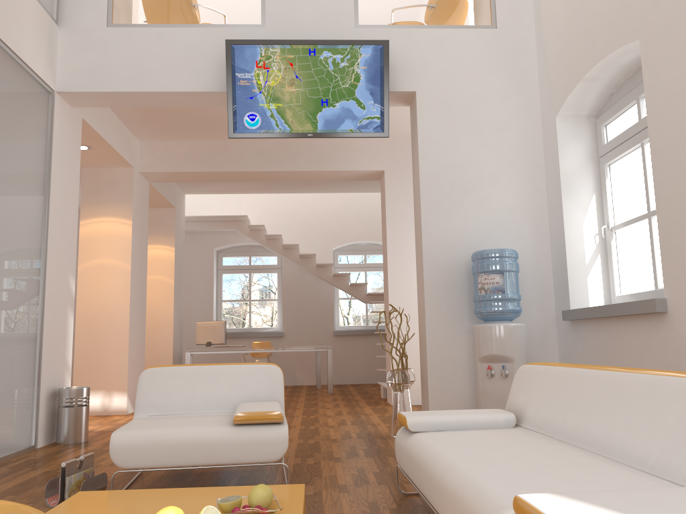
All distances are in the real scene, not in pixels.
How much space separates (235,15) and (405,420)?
4.09 meters

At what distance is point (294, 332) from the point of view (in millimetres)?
11277

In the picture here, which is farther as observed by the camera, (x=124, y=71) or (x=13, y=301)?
(x=124, y=71)

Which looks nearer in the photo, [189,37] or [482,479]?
[482,479]

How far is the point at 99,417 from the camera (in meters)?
6.69

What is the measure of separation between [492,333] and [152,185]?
548 cm

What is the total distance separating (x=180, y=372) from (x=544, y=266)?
315 cm

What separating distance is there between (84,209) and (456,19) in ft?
15.9

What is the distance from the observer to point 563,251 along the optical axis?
4901 millimetres

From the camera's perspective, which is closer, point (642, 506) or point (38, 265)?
point (642, 506)

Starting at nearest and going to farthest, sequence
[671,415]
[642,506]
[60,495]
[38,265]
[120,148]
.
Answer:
[642,506], [671,415], [60,495], [38,265], [120,148]

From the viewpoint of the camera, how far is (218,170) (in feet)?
25.0

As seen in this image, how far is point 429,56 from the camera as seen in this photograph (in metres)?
5.36

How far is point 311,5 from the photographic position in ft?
17.6

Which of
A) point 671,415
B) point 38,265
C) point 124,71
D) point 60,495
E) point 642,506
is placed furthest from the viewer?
point 124,71

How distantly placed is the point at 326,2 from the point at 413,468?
431 cm

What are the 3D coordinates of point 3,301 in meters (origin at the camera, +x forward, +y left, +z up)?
(4.27, 2.44, -0.32)

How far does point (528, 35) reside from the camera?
5.43 metres

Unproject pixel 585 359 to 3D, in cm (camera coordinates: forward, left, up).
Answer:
(452, -185, -78)

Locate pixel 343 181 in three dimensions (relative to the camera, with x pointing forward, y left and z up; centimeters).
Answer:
(973, -1, 123)

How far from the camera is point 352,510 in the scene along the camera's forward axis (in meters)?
2.78

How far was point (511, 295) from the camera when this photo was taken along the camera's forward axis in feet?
15.2

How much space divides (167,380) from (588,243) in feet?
11.2
